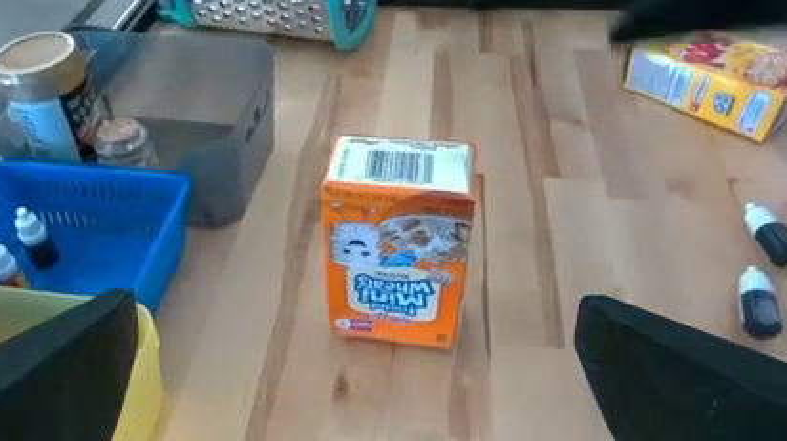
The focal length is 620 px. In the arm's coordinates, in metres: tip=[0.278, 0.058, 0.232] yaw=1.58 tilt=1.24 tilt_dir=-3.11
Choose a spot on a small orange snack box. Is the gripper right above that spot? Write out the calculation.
Small orange snack box: pixel (398, 182)
Spot straight below the gripper: below the picture
Error right in the picture ≈ 0.026 m
Error up in the picture ≈ 0.160 m
Picture right, in the arm's axes = (cos(yaw), sin(yaw)) = (cos(1.58), sin(1.58)) = (-0.009, 1.000)
Picture up, in the arm's axes = (-sin(yaw), cos(yaw)) = (-1.000, -0.009)
Move = error right · picture right + error up · picture up = 0.026 · (-0.009, 1.000) + 0.160 · (-1.000, -0.009) = (-0.160, 0.025) m
New position = tip + move = (0.278, 0.058) + (-0.160, 0.025) = (0.118, 0.083) m
Length of the move = √((-0.160)² + 0.025²) = 0.162 m
Lined up (within 0.02 m)? 0.162 ≥ 0.02, so no
